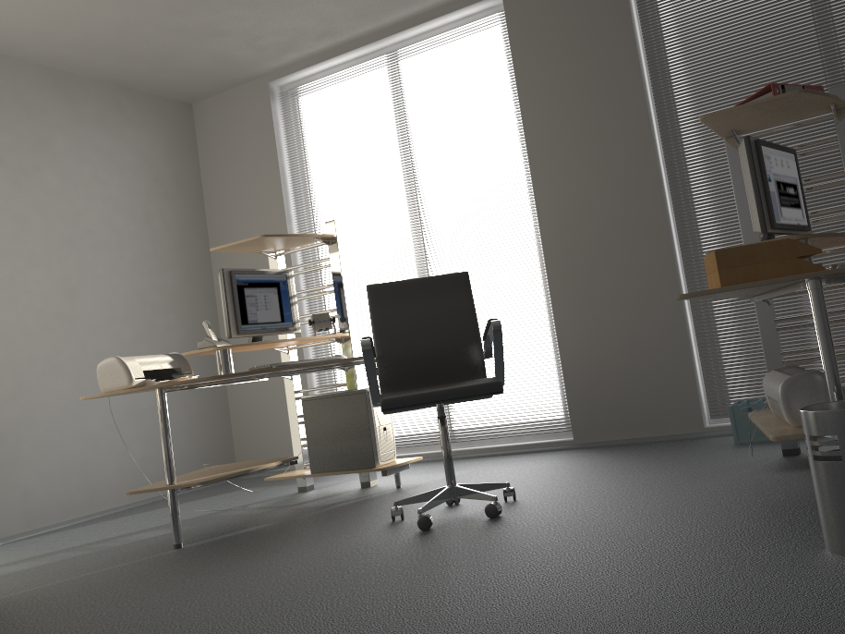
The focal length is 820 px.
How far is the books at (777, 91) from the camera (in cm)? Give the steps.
Edge pixels: (735, 105), (824, 90)
Physical size ≈ 38.3 cm
Size in pixels = √((824 − 735)² + (105 − 90)²) = 90 px
Depth = focal length × physical size ÷ size in pixels = 820 × 38.3 ÷ 90 = 349.0 cm
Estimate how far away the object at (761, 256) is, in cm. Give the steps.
Edge pixels: (705, 265), (818, 248)
Physical size ≈ 36.3 cm
Size in pixels = √((818 − 705)² + (265 − 248)²) = 114 px
Depth = focal length × physical size ÷ size in pixels = 820 × 36.3 ÷ 114 = 261.1 cm
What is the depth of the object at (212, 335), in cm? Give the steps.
Edge pixels: (197, 344), (233, 344)
Physical size ≈ 18.4 cm
Size in pixels = 233 − 197 = 36 px
Depth = focal length × physical size ÷ size in pixels = 820 × 18.4 ÷ 36 = 419.1 cm
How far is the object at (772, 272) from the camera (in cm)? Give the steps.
Edge pixels: (707, 281), (820, 265)
Physical size ≈ 35.7 cm
Size in pixels = √((820 − 707)² + (281 − 265)²) = 114 px
Depth = focal length × physical size ÷ size in pixels = 820 × 35.7 ÷ 114 = 256.8 cm
